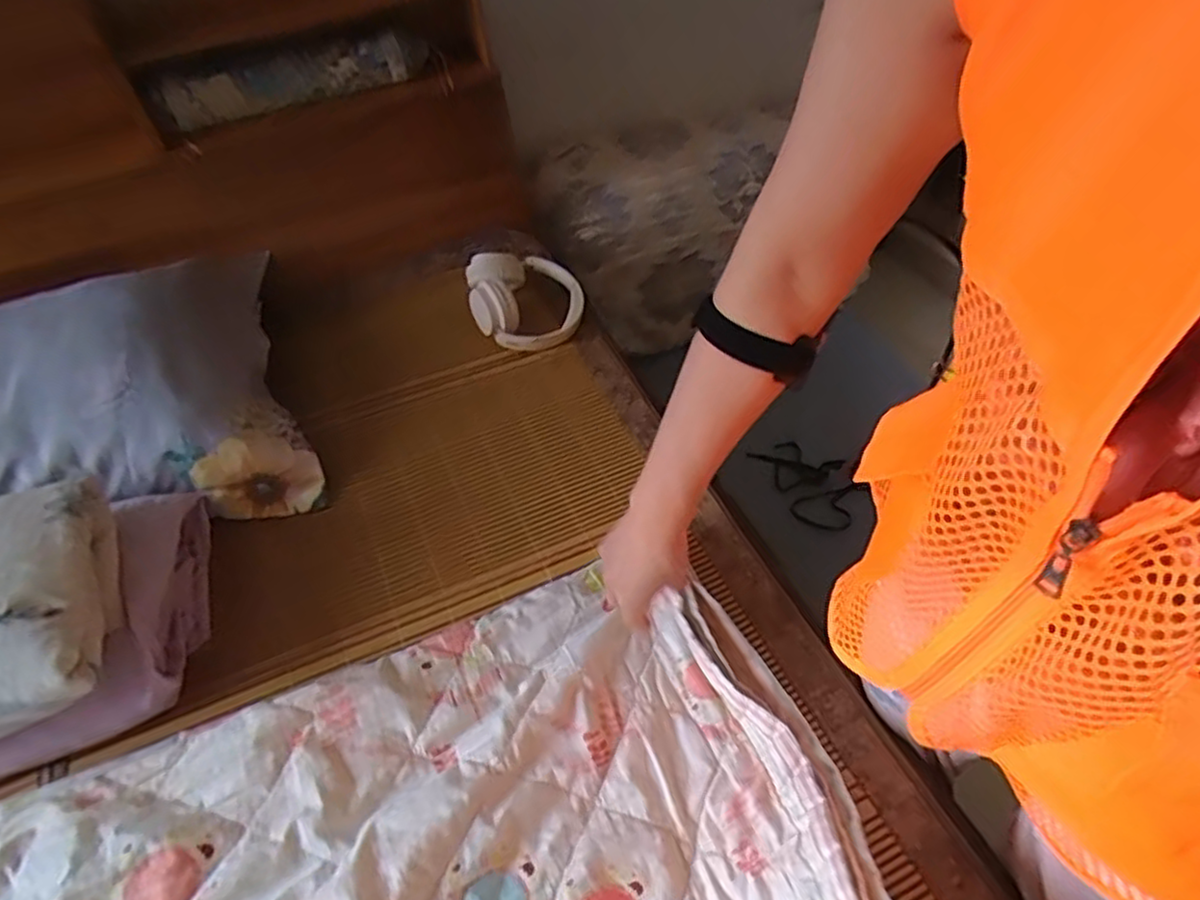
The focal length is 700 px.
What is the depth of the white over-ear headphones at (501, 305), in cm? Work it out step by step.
Edge pixels: (467, 300), (584, 300)
Physical size ≈ 17.7 cm
Size in pixels = 584 - 467 = 117 px
Distance = focal length * physical size / size in pixels = 700 * 17.7 / 117 = 105.9 cm
